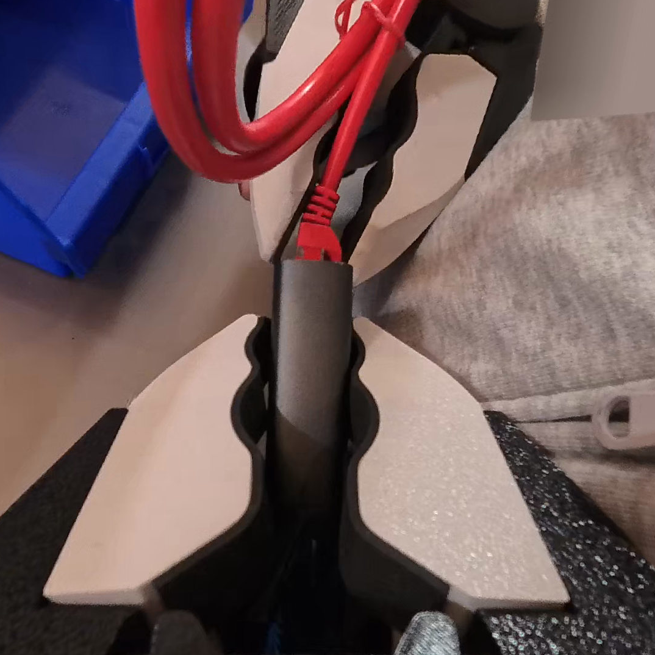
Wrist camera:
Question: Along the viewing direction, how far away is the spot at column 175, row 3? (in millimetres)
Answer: 70mm

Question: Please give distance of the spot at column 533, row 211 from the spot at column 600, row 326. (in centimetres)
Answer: 4.1cm

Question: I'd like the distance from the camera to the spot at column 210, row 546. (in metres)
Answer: 0.065m

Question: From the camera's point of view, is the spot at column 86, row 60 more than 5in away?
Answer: yes

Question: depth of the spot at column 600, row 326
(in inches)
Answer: 4.5in

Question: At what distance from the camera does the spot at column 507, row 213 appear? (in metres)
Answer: 0.148m

